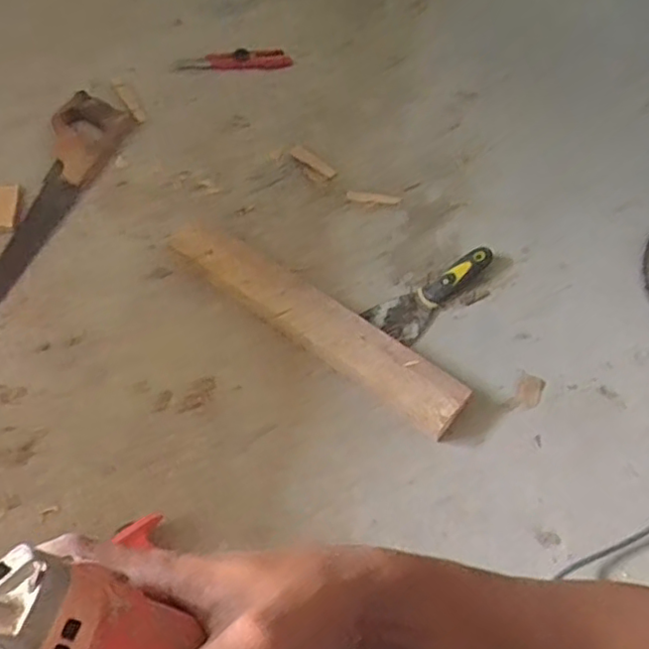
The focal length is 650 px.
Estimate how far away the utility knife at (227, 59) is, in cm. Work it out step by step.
Edge pixels: (177, 63), (294, 62)
Physical size across the view ≈ 18.1 cm
Size in the image = sqrt((294 - 177)^2 + (63 - 62)^2) = 117 px
Depth = focal length * physical size / size in the image = 650 * 18.1 / 117 = 100.6 cm
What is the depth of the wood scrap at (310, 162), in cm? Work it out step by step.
Edge pixels: (291, 148), (335, 176)
Physical size across the view ≈ 7.3 cm
Size in the image = sqrt((335 - 291)^2 + (176 - 148)^2) = 52 px
Depth = focal length * physical size / size in the image = 650 * 7.3 / 52 = 91.2 cm
